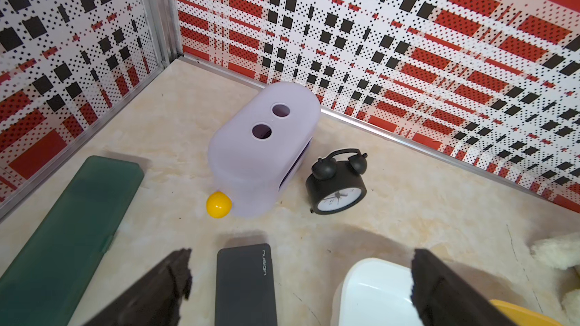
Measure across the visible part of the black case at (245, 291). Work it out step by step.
Actual span ≈ 6.8 cm
Edges: (216, 291), (274, 291)
Span in the image = 274 − 216 = 58 px
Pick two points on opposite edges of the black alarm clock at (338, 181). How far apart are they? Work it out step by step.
Actual span ≈ 8.3 cm
Edges: (305, 181), (363, 181)
Span in the image = 363 − 305 = 58 px
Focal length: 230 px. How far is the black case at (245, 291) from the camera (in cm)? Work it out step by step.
Distance from the camera = focal length × actual span / span in the image = 230 × 6.8 / 58 = 27.0 cm
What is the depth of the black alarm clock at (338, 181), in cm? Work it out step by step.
Distance from the camera = focal length × actual span / span in the image = 230 × 8.3 / 58 = 32.9 cm
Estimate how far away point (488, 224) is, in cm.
45.0
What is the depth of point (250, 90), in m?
0.506
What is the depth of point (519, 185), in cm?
56.2
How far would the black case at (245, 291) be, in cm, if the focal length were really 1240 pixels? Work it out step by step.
Distance from the camera = focal length × actual span / span in the image = 1240 × 6.8 / 58 = 145.4 cm
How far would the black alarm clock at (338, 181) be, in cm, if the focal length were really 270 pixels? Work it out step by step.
Distance from the camera = focal length × actual span / span in the image = 270 × 8.3 / 58 = 38.6 cm
